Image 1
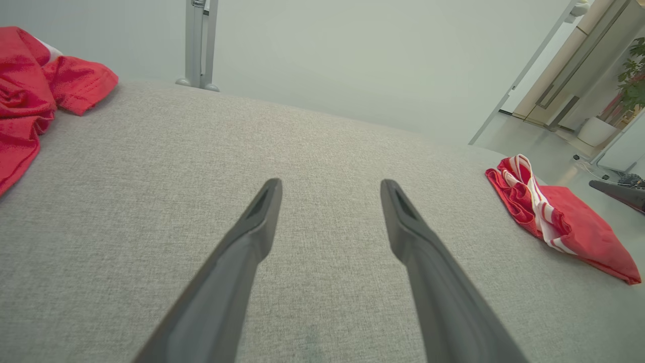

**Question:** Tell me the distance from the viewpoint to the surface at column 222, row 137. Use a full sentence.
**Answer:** Seen from the camera, the surface at column 222, row 137 lies at a depth of 25.9 cm.

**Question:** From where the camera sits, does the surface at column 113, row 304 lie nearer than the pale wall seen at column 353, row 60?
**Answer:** Yes

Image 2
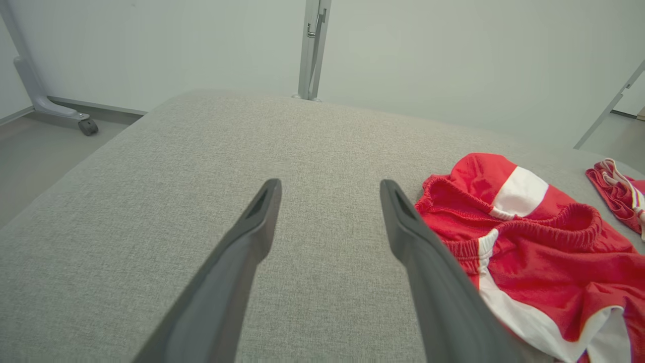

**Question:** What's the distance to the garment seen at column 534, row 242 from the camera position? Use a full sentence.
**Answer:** From the viewpoint of this photo, the garment seen at column 534, row 242 is 20.3 cm away.

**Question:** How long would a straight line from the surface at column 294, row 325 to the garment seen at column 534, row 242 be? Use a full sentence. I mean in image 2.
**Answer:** The distance separating the surface at column 294, row 325 and the garment seen at column 534, row 242 is roughly 20.9 cm.

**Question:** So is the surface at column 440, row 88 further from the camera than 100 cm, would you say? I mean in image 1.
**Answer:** No

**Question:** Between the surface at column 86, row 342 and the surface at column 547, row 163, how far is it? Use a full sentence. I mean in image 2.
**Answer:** The straight-line distance between the surface at column 547, row 163 and the surface at column 86, row 342 is 60.7 cm.

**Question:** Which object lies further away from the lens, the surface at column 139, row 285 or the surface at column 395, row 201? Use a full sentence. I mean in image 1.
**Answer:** As for the surface at column 139, row 285 and the surface at column 395, row 201, the farther away is the surface at column 139, row 285.

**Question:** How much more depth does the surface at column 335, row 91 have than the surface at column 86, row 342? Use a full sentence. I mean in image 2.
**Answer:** How much farther the surface at column 335, row 91 is than the surface at column 86, row 342 from the camera: 61.8 cm.

